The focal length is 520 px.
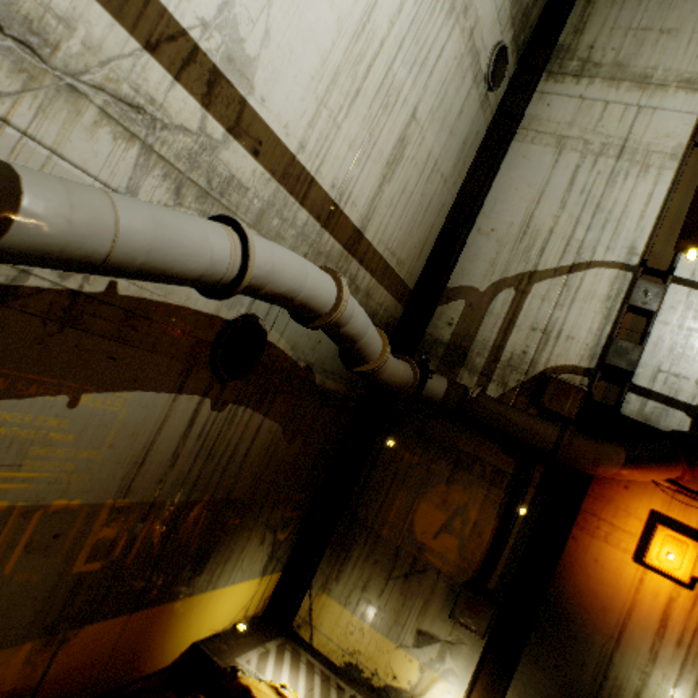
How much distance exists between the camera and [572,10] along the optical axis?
9767mm

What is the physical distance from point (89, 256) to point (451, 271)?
740 cm

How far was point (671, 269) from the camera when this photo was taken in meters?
7.81

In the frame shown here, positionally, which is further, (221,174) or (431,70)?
(431,70)

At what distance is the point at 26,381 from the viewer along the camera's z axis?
4133mm

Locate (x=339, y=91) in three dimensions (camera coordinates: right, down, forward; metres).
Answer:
(-0.10, -2.97, 5.81)

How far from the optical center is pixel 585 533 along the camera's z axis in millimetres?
7701

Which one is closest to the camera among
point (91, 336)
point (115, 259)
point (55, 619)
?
point (115, 259)

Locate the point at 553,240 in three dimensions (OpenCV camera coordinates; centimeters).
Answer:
(360, -192, 888)

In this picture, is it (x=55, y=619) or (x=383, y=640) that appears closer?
(x=55, y=619)

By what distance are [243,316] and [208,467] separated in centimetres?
195

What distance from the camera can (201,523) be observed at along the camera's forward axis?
6757 millimetres

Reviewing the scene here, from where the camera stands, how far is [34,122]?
11.4 feet

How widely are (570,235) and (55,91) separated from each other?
7889 mm

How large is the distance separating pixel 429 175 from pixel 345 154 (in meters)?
2.54

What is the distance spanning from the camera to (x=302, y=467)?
8.45 meters

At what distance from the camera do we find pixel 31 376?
4.15 m

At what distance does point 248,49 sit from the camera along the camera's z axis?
4.60 metres

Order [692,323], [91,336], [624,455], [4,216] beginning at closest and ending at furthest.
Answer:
[4,216]
[91,336]
[624,455]
[692,323]

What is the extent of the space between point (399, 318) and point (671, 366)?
4.42m

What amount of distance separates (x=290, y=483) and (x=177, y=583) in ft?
7.05

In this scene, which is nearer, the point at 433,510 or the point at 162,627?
the point at 162,627

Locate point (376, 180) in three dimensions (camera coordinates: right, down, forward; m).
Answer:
(0.40, -2.38, 7.14)
